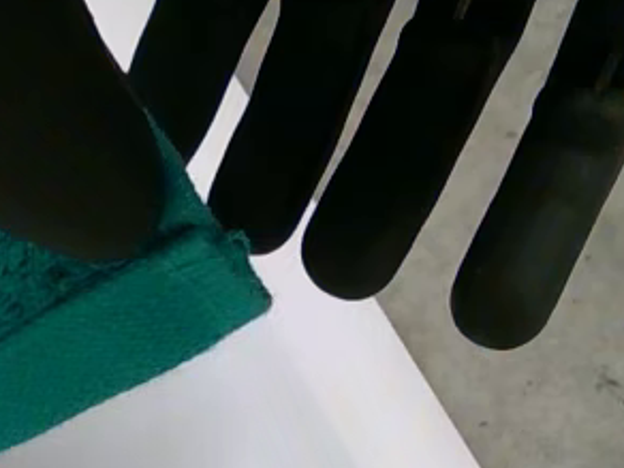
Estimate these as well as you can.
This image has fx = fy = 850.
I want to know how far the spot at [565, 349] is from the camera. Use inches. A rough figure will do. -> around 23 in
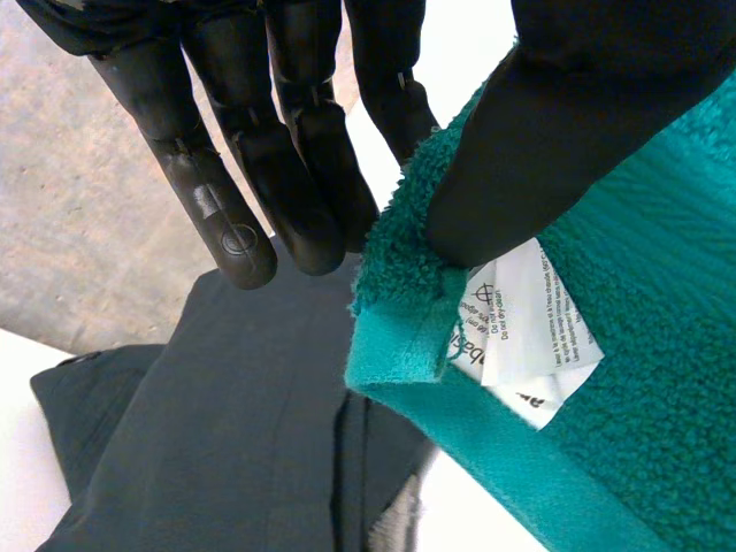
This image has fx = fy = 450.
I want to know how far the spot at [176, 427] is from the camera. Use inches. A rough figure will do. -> around 10 in
